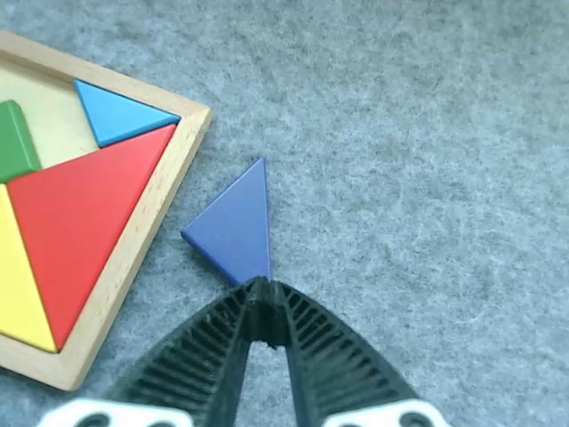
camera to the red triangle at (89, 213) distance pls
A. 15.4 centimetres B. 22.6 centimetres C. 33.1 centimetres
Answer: A. 15.4 centimetres
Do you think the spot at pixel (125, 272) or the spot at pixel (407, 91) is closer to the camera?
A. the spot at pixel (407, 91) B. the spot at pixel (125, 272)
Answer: B. the spot at pixel (125, 272)
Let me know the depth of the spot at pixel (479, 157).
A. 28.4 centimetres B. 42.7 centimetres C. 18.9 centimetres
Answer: C. 18.9 centimetres
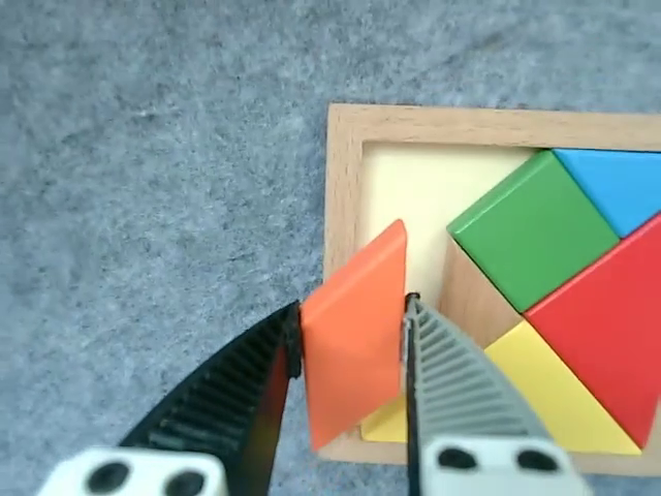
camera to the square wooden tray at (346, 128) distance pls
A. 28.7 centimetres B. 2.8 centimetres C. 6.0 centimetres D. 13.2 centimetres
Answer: D. 13.2 centimetres
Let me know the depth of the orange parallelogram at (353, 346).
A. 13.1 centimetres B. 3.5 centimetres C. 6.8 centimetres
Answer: A. 13.1 centimetres
